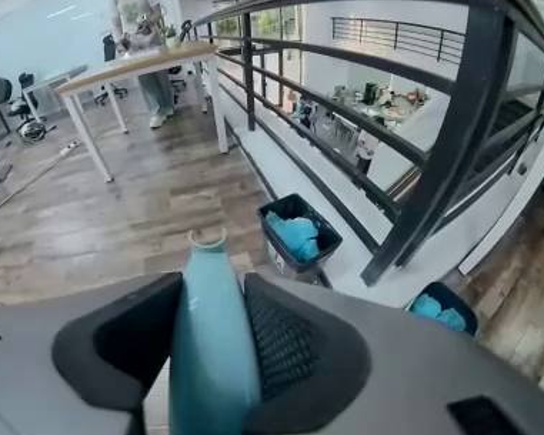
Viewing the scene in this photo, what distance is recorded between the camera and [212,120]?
191.3 cm

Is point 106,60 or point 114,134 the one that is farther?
point 106,60

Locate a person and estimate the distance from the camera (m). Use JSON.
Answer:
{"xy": [136, 6], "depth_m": 1.042}

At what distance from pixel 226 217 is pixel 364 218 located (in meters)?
0.67

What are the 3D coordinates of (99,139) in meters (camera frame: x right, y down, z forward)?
(-1.846, -0.792, 1.736)

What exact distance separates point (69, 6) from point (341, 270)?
17.725 feet

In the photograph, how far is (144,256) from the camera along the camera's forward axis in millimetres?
949

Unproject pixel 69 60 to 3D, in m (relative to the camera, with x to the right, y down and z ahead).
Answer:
(-3.730, -2.859, 2.189)

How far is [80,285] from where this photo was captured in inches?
31.28

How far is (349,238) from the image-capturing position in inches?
37.76

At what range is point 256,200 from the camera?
122.7 centimetres

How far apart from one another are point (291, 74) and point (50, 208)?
28.706 feet

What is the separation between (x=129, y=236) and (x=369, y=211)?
1203 mm

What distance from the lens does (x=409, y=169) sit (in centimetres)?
341.7

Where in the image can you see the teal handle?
[212,364]

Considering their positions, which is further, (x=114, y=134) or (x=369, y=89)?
(x=369, y=89)

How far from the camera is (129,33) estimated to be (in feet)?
3.96

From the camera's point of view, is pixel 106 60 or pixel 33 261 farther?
pixel 106 60

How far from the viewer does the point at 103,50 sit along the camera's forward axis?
2419 millimetres
